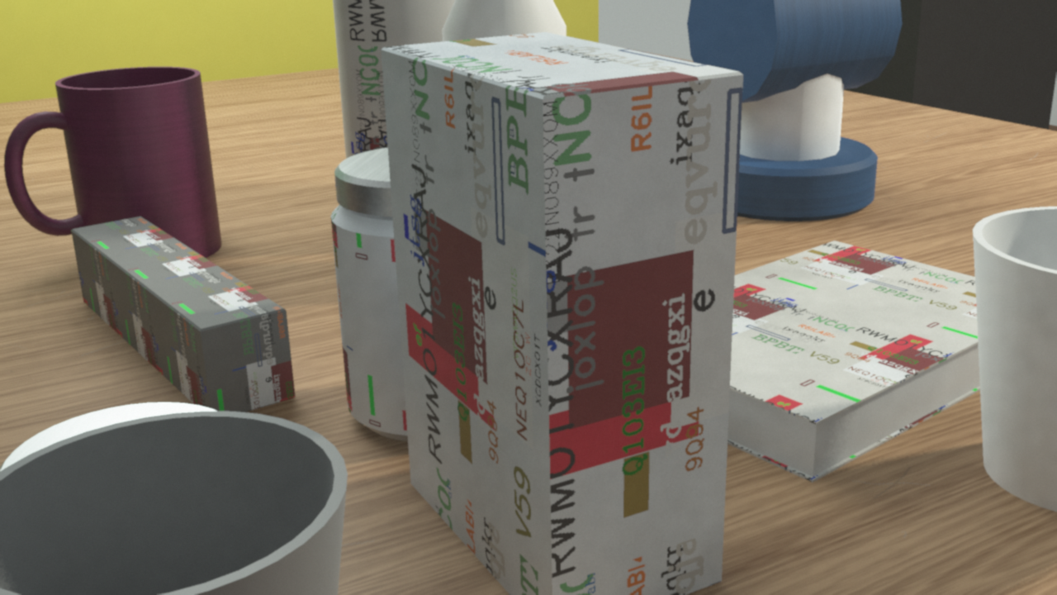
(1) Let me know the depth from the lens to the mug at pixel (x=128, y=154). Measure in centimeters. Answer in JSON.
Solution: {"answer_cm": 64.0}
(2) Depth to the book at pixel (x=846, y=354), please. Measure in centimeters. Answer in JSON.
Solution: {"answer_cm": 46.4}
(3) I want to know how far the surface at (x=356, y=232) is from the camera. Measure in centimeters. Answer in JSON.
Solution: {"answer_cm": 42.3}
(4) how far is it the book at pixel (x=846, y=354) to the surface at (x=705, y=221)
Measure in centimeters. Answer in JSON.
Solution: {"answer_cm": 18.0}
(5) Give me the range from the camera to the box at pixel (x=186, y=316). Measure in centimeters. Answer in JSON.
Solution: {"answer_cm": 47.4}
